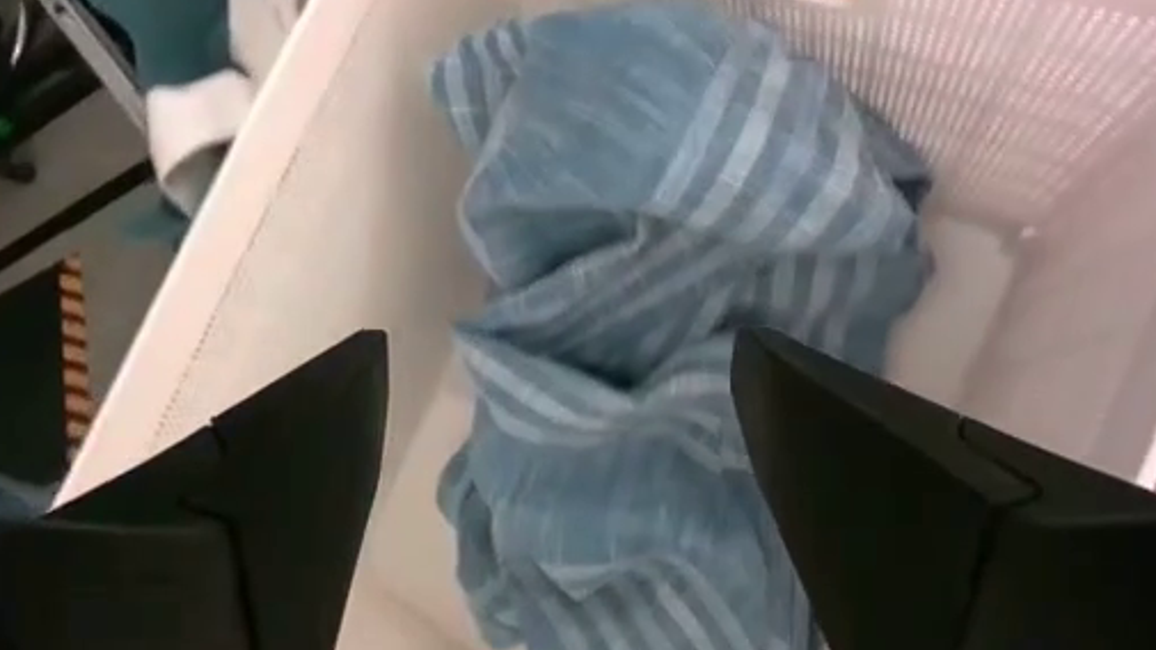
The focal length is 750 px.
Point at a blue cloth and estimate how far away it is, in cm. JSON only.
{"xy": [690, 200], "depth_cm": 25.1}
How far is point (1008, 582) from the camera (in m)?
0.057
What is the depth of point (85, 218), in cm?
198.2
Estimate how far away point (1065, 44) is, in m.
0.223
